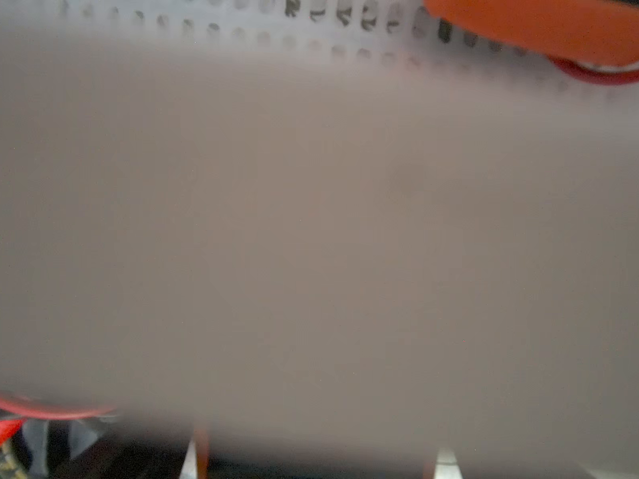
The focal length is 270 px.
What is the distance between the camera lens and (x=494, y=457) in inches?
3.03

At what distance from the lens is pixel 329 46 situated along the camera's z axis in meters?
0.107

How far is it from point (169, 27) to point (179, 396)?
13.2cm

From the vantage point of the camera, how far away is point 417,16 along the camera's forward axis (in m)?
0.103

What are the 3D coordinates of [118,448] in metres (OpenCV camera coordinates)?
(-0.049, 0.048, 0.067)

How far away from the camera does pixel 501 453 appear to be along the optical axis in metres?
0.067

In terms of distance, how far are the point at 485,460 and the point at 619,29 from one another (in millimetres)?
120

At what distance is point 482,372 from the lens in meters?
0.125

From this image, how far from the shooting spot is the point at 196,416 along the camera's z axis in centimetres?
13.0

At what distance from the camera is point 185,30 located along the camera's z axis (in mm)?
110

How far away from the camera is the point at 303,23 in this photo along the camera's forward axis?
0.106 m

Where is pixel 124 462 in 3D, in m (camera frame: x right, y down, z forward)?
(-0.048, 0.052, 0.068)

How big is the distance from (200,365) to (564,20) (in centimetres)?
17.8

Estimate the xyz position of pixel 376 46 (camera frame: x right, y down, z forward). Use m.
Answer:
(0.023, -0.072, 0.106)

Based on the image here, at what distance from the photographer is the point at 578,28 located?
0.076 m

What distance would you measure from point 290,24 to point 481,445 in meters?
0.152
